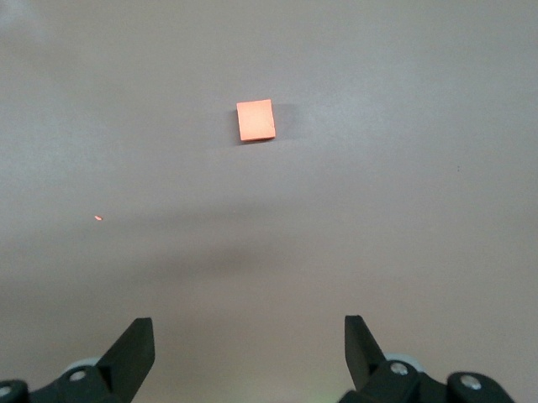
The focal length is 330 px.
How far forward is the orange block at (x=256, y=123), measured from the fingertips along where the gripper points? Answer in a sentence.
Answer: In the pointing direction, the distance still to close between the jaws and the orange block at (x=256, y=123) is 16.2 inches.
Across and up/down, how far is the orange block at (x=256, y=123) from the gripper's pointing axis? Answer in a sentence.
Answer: It's 0.4 inches left and 5.8 inches up in the gripper's frame.
